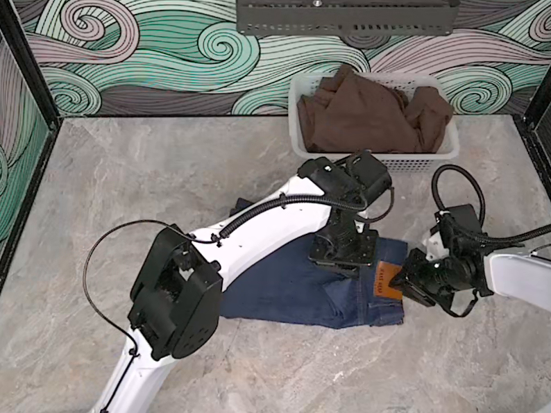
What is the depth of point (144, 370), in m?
0.573
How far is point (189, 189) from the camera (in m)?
1.108
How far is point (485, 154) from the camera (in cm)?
117.9
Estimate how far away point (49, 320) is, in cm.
91.2
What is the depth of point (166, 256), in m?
0.542
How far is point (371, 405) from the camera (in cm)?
82.0
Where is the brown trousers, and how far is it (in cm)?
(349, 111), 113.5 cm
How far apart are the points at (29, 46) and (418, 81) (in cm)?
89.9
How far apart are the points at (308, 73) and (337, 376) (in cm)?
67.3
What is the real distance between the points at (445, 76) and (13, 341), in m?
1.070
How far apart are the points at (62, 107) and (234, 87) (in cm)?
44.6
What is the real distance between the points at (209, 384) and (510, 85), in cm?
97.4
